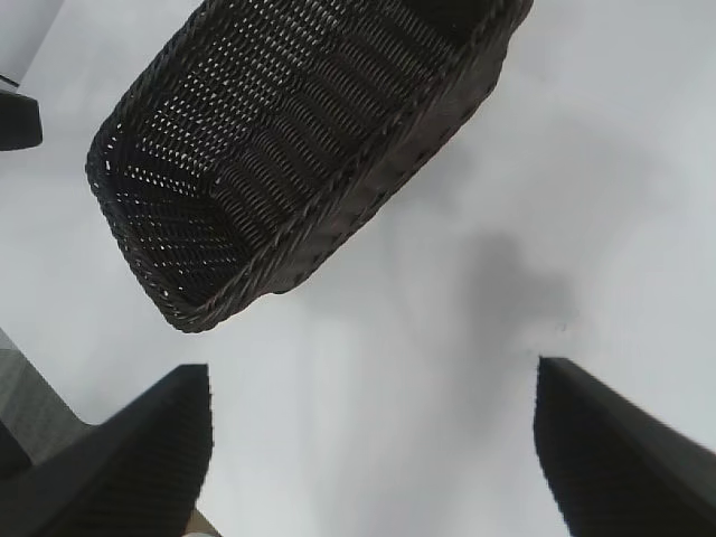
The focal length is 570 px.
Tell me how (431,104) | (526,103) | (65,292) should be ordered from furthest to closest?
(65,292) → (526,103) → (431,104)

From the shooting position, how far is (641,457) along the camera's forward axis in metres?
0.08

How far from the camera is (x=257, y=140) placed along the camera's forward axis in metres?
0.45

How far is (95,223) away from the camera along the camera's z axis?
54.3 centimetres

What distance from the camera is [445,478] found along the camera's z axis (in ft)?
1.10

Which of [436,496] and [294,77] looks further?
[294,77]

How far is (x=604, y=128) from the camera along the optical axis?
0.35m

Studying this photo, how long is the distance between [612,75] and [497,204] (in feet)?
0.34

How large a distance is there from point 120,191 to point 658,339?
1.137 ft

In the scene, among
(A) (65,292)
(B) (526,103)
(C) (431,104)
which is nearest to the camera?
(C) (431,104)

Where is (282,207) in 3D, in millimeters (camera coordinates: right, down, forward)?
(-59, -36, 424)

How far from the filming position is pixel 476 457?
0.33m

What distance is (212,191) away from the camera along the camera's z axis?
0.46m

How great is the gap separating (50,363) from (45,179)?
0.20 meters

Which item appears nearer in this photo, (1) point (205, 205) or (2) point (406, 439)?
(2) point (406, 439)

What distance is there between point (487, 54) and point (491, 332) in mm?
159

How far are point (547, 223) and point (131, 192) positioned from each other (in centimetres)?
27.9

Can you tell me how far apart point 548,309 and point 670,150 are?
4.49 inches

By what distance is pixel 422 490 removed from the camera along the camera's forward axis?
0.34 metres

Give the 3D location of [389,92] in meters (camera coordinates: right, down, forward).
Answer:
(0.020, -0.118, 0.412)

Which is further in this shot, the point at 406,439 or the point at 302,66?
the point at 302,66

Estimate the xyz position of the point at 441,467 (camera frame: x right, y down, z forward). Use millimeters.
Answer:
(46, 124, 338)

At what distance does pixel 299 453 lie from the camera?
0.38 metres
